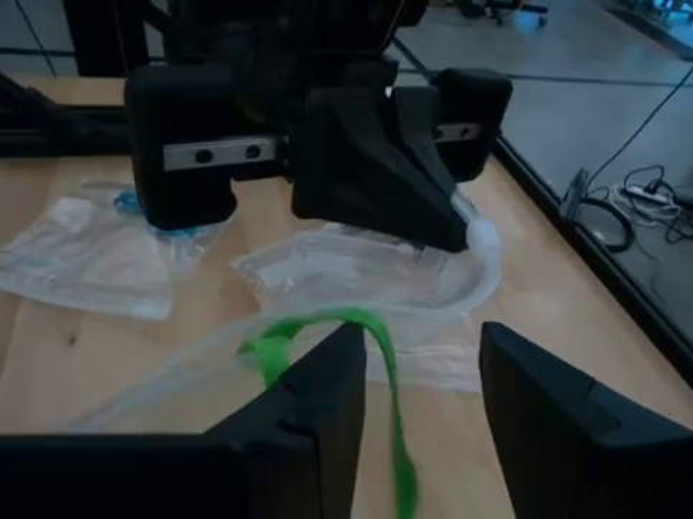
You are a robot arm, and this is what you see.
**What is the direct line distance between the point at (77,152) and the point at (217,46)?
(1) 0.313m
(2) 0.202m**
(1) 0.313m

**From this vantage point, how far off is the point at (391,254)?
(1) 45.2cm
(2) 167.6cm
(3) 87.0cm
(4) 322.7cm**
(1) 45.2cm

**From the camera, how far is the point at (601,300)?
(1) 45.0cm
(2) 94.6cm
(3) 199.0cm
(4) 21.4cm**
(1) 45.0cm

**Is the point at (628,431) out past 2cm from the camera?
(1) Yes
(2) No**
(1) Yes

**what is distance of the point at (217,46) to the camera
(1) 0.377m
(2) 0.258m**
(2) 0.258m

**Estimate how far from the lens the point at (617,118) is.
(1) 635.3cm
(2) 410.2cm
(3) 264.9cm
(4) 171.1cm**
(3) 264.9cm

